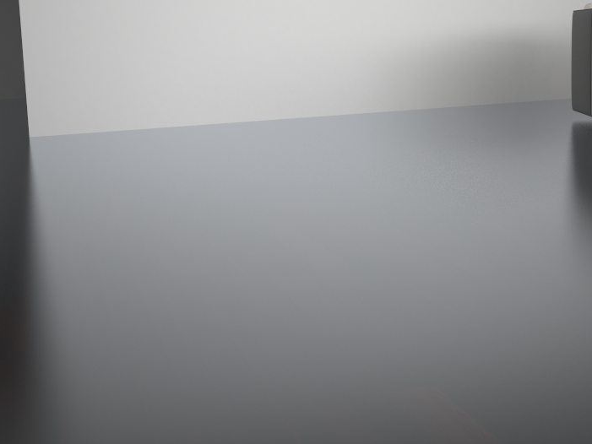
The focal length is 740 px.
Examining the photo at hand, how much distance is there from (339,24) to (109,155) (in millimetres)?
2143

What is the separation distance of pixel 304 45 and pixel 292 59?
0.13 m

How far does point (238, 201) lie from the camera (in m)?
2.58

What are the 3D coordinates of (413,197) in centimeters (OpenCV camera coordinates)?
(40, -8, 254)

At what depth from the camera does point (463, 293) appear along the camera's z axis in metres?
1.62

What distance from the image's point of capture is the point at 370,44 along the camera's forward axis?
5.22 meters

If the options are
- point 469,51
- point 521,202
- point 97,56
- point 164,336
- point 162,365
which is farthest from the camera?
point 469,51

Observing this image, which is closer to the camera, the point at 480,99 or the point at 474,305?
the point at 474,305

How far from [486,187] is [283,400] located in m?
1.68

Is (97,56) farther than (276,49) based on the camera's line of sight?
No

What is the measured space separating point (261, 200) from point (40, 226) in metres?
0.73

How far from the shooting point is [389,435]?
1081 mm

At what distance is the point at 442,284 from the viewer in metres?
1.68

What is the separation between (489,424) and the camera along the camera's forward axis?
110 centimetres

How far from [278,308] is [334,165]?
1.71 meters

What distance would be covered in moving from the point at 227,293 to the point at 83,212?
3.34 ft

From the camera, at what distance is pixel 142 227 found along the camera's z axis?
7.44 ft

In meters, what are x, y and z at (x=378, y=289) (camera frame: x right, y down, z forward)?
(0.18, 0.15, 1.66)

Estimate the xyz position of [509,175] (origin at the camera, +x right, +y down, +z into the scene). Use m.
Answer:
(0.82, -0.18, 2.86)

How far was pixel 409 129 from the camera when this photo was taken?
4.33m

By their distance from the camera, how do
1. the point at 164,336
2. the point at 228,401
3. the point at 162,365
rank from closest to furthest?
the point at 228,401 → the point at 162,365 → the point at 164,336

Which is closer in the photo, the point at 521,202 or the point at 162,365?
the point at 162,365

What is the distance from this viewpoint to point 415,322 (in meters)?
1.48
